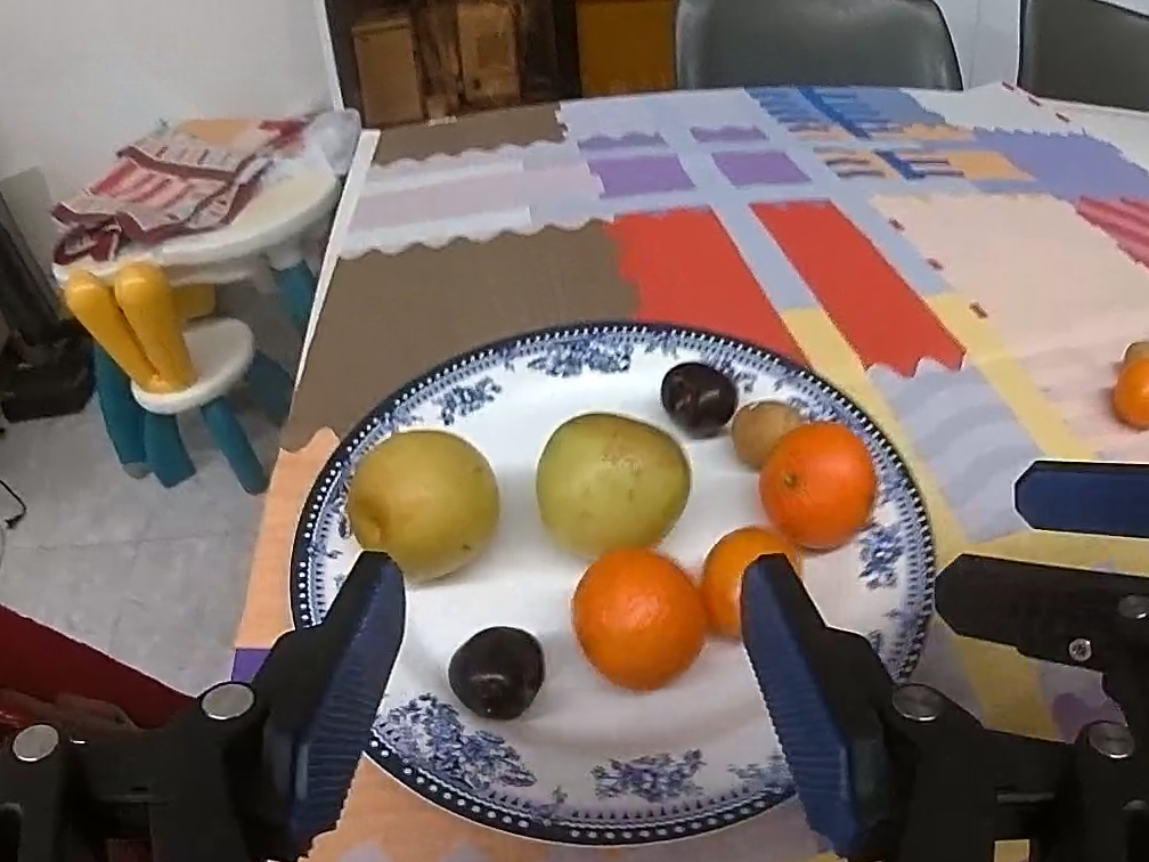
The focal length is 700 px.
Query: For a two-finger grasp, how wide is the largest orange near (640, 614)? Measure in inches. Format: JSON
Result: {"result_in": 1.4}
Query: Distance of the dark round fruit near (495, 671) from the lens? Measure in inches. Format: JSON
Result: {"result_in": 7.0}
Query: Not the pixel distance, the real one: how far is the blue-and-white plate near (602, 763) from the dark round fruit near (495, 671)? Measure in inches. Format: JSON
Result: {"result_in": 1.5}
